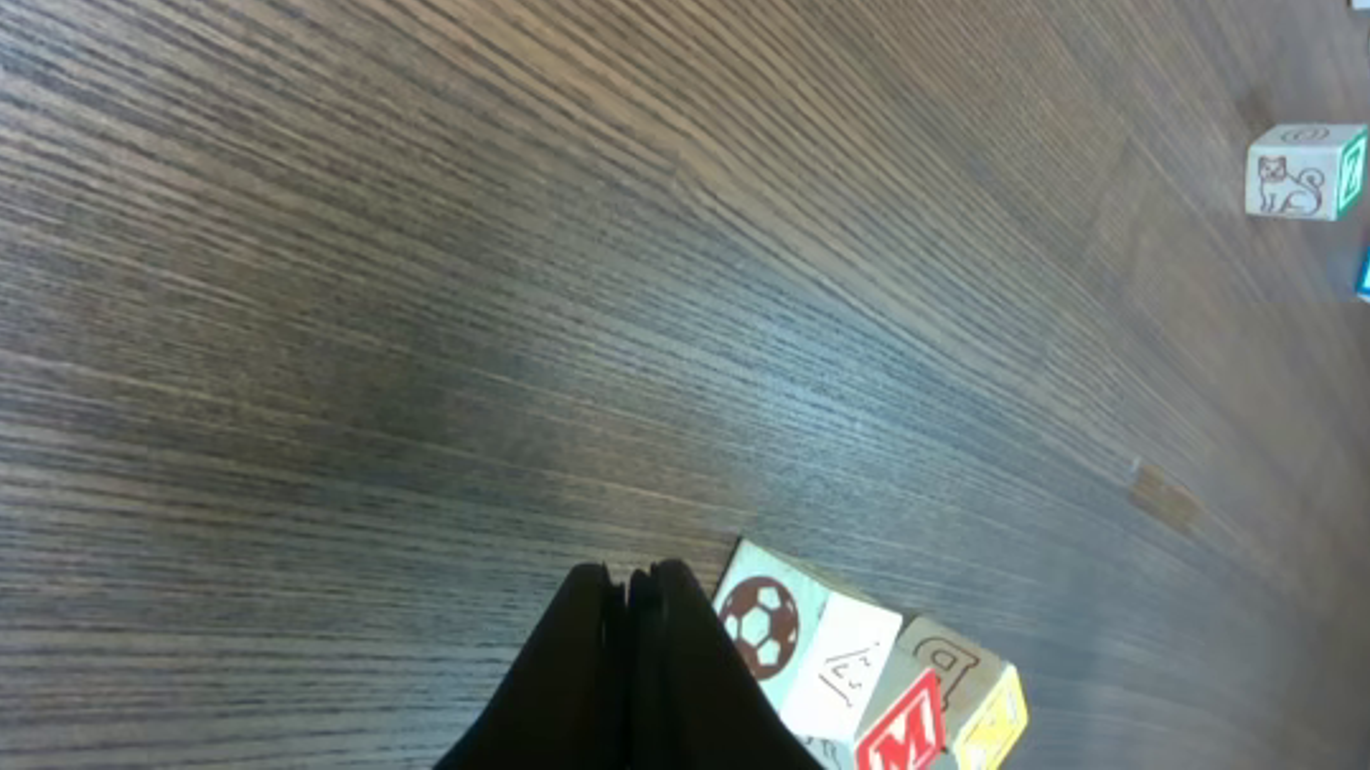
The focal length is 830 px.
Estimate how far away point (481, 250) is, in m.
0.140
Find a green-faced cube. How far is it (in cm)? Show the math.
Location: (1305, 161)
Edges: (1306, 125), (1306, 217)
Size in pixels = 217 - 125 = 92 px
True size: about 3.6 cm
Depth = focal length * true size / size in pixels = 830 * 3.6 / 92 = 32.5 cm
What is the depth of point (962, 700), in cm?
21.9
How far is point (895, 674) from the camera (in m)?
0.197
